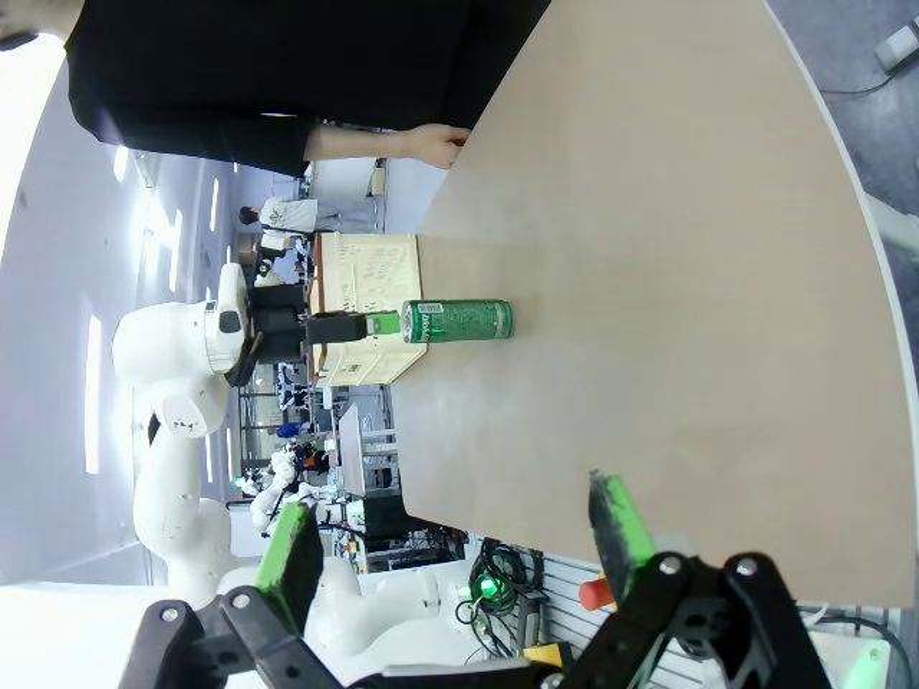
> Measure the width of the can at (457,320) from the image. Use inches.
1.9 inches
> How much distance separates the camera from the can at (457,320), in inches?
24.5 inches
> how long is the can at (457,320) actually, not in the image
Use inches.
5.5 inches
